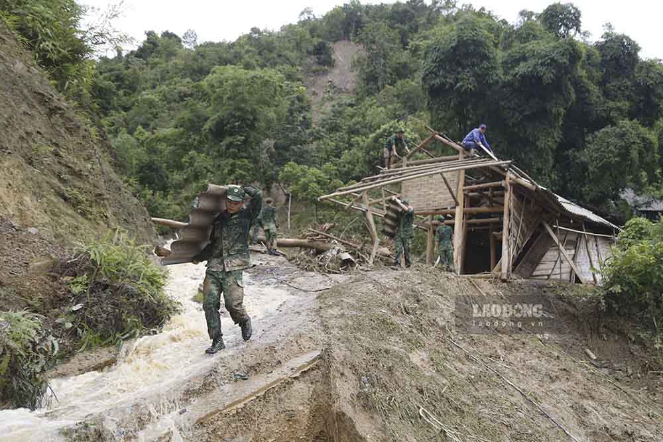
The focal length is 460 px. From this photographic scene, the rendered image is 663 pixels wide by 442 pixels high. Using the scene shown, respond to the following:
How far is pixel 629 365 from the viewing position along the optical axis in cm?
862

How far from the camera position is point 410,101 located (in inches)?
1344

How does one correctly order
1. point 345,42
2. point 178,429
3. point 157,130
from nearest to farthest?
point 178,429 < point 157,130 < point 345,42

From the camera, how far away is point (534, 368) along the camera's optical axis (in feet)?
24.9

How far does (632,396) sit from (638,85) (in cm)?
1907

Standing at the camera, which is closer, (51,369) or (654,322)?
(51,369)

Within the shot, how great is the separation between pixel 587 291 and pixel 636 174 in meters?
13.0

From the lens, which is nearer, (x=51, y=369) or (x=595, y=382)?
(x=51, y=369)

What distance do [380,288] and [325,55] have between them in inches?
2084

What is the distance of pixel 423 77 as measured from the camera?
21266mm

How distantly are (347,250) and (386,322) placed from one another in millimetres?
6530

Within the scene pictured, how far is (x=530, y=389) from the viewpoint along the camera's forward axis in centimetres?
678

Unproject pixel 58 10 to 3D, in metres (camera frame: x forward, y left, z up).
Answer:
(10.10, 5.98, 4.62)

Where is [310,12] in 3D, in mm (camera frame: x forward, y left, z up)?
(73250, 3319, 33188)

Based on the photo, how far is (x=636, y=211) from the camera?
70.4 feet

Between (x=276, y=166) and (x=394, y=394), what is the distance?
869 inches

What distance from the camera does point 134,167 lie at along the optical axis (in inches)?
914

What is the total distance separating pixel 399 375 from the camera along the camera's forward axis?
17.0 feet

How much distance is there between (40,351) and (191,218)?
2.06 meters

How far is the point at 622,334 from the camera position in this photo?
9.13 meters

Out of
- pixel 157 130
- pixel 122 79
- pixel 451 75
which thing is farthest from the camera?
pixel 122 79

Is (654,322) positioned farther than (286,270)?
No

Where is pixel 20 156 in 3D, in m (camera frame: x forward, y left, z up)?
(7.14, 4.81, 1.01)
